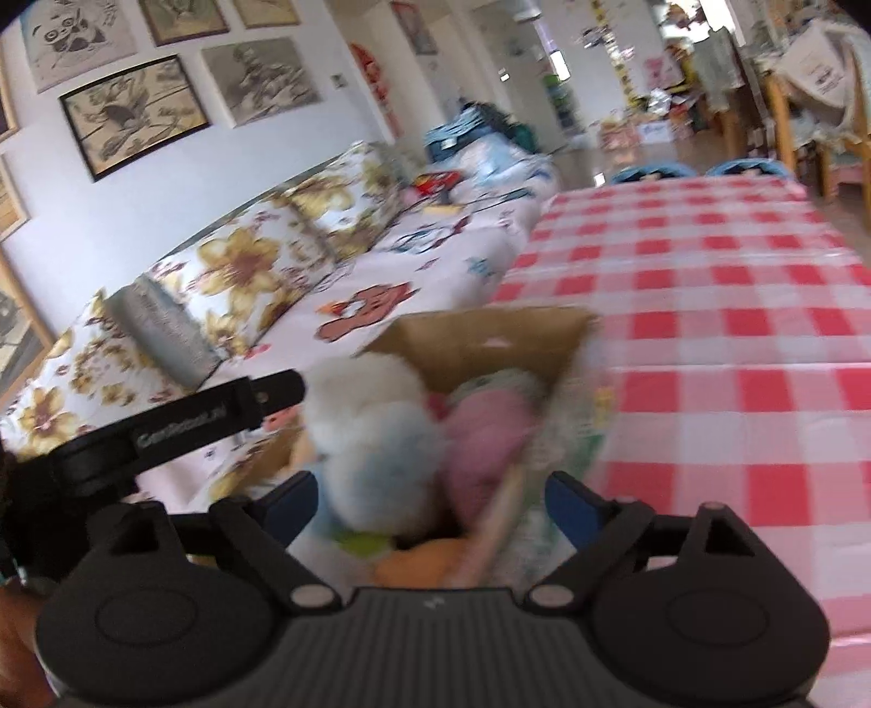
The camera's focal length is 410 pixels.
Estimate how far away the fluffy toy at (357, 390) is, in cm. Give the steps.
True span: about 7.7 cm
Endpoints: (303, 421), (407, 364)
Span in the image = sqrt((407 - 303)^2 + (421 - 364)^2) = 119 px
Depth = focal length * true span / span in the image = 410 * 7.7 / 119 = 26.5 cm
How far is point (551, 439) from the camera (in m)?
0.215
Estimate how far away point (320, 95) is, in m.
1.574
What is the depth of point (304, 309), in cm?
110.3
